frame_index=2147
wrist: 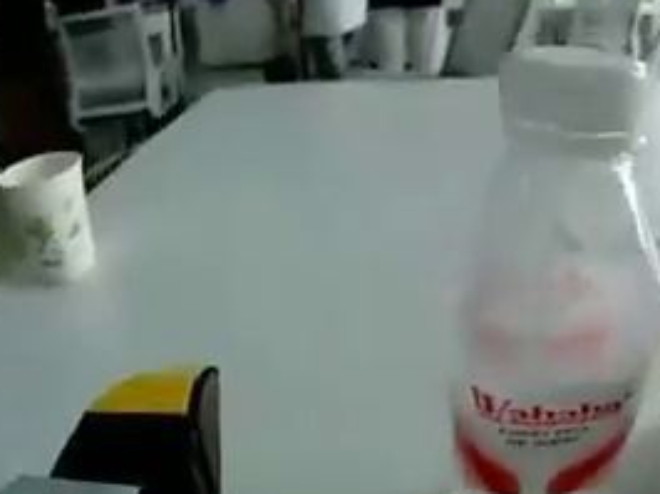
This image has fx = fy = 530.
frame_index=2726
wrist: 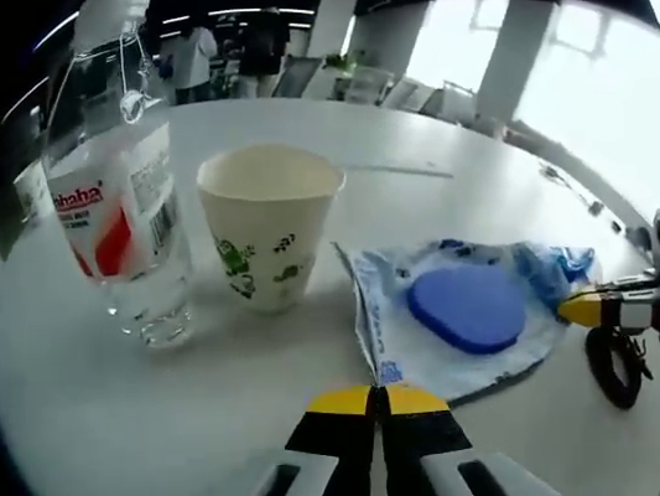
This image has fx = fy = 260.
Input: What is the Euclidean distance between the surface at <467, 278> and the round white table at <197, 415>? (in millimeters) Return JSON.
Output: {"answer_mm": 202}
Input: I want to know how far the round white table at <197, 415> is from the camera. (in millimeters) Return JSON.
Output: {"answer_mm": 99}
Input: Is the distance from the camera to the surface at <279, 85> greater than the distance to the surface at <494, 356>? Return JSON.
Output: {"answer": true}
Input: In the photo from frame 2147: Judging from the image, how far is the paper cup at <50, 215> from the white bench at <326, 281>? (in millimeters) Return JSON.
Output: {"answer_mm": 204}
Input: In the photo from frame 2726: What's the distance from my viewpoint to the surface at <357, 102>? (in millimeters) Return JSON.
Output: {"answer_mm": 2749}
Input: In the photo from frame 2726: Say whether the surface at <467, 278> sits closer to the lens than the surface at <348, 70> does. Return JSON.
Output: {"answer": true}
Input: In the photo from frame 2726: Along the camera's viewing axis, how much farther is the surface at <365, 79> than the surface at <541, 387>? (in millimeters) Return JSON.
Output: {"answer_mm": 2473}
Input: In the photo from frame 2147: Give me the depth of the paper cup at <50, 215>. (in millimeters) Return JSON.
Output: {"answer_mm": 342}
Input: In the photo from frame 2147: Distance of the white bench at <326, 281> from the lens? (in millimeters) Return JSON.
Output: {"answer_mm": 355}
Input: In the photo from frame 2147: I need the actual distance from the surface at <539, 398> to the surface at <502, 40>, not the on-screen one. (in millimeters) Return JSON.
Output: {"answer_mm": 1389}
